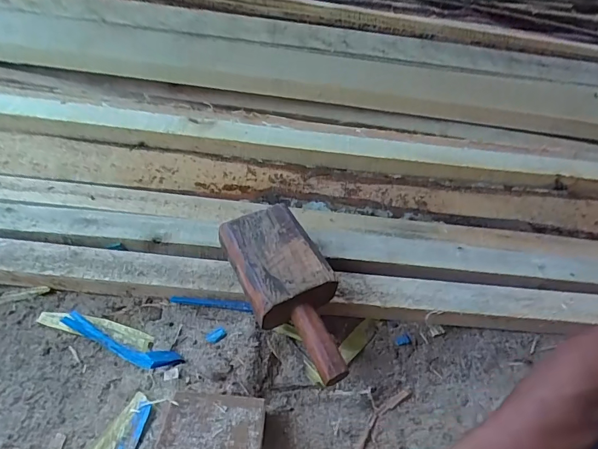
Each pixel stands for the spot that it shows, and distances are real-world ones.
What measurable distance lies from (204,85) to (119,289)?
0.52 metres

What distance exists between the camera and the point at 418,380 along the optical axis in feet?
2.09

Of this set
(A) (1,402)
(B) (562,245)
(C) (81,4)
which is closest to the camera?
(A) (1,402)

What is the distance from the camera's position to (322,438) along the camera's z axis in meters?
0.56

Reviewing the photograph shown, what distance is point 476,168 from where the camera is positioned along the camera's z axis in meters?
0.83

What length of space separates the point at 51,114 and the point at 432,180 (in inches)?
30.91

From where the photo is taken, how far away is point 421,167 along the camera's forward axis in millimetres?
825

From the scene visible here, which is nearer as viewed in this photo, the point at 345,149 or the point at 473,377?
the point at 473,377

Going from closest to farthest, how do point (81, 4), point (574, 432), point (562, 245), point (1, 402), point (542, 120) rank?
point (574, 432) → point (1, 402) → point (562, 245) → point (81, 4) → point (542, 120)

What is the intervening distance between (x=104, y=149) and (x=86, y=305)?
332 mm

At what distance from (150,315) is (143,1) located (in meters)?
0.64

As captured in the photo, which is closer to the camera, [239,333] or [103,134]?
[239,333]

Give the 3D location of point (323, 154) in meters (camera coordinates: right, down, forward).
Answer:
(0.050, -0.141, 0.813)

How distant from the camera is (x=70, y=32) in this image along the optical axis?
106.8cm

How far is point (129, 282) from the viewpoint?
2.103 feet

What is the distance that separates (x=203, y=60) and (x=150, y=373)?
2.872 ft

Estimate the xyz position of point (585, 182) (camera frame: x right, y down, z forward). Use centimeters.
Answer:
(59.6, -8.7, 83.5)

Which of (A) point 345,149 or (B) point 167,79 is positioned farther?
(B) point 167,79

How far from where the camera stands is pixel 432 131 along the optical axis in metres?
0.99

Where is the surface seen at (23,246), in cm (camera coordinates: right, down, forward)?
(-45.4, 3.7, 66.2)

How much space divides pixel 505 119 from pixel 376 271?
0.69 m

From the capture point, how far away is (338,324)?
2.282 feet

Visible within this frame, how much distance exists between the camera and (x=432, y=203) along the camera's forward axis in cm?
82.0
